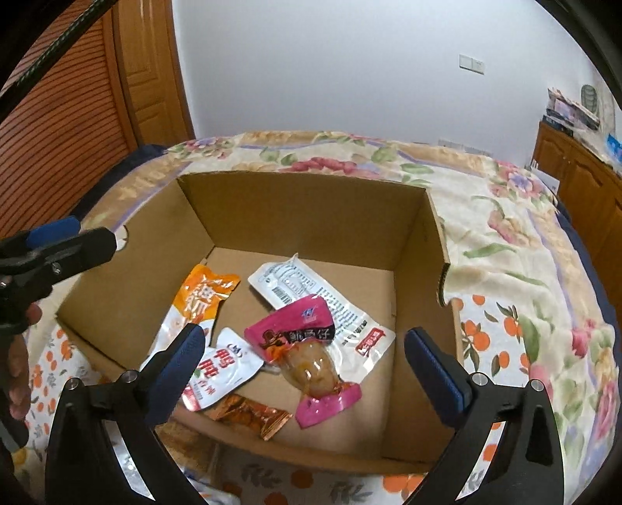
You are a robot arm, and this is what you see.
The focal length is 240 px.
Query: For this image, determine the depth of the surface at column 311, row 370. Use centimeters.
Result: Roughly 18.7 cm.
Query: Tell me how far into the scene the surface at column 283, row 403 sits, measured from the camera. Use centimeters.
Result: The camera is 19.4 cm from the surface at column 283, row 403.
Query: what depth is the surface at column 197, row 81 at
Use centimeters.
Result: The surface at column 197, row 81 sits about 129.0 cm away.
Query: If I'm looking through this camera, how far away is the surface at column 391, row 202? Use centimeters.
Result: The depth is 23.3 cm.
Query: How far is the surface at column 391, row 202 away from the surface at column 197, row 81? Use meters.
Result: 1.868 m or so.
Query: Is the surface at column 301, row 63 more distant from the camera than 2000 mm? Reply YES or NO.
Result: NO.
